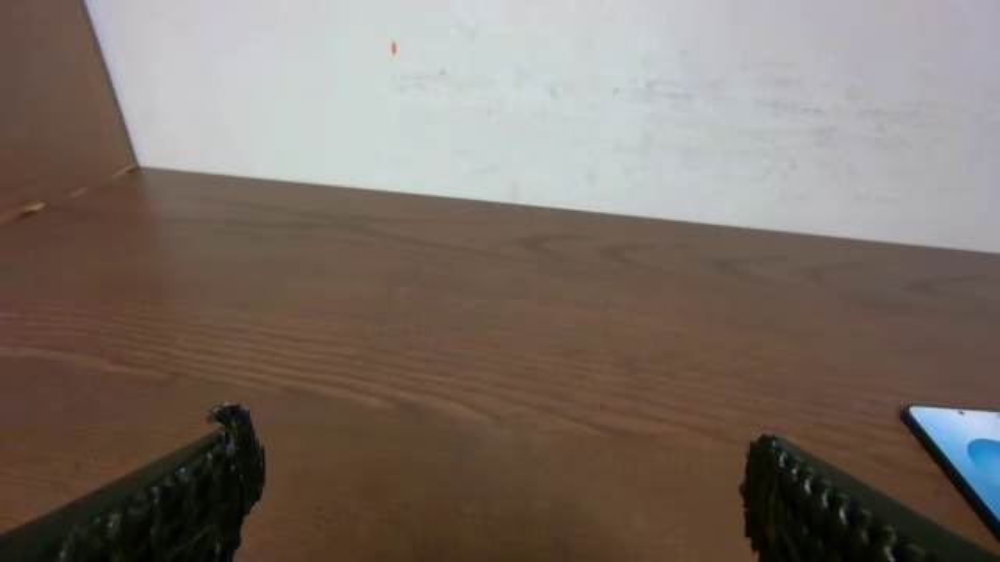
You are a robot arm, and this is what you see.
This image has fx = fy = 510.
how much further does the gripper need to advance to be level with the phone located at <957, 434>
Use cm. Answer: 17.7
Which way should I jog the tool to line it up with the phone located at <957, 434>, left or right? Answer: right
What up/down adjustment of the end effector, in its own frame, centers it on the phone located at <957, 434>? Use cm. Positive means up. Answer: -15.8
